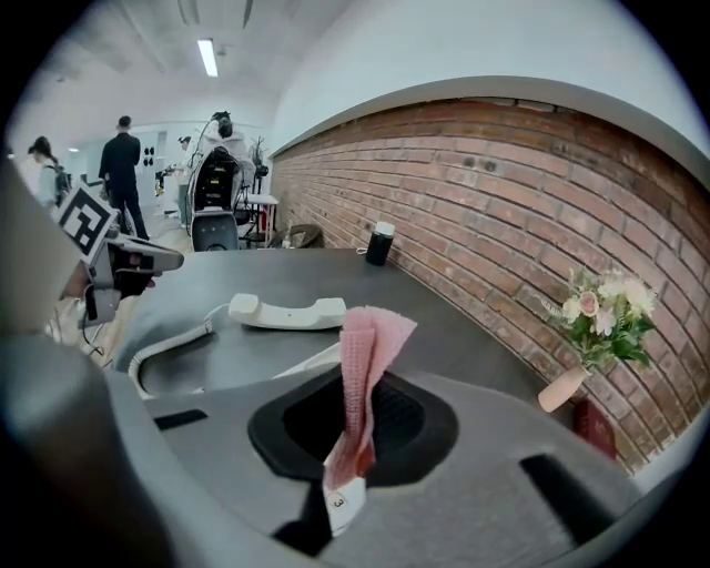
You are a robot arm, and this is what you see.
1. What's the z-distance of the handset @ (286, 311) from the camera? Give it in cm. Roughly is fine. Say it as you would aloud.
twenty-nine centimetres
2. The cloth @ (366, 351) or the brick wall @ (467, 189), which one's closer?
the cloth
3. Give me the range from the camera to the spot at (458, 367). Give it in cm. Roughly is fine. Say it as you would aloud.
twenty-eight centimetres
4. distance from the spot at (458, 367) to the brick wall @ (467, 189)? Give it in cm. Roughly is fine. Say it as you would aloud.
fifty centimetres
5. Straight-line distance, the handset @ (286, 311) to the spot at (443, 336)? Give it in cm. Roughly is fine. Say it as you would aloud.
thirty-five centimetres
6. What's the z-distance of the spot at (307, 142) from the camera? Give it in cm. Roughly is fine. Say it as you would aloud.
one hundred forty-three centimetres
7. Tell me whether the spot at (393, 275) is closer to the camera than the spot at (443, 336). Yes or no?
no
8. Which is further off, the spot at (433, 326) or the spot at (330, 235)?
the spot at (330, 235)
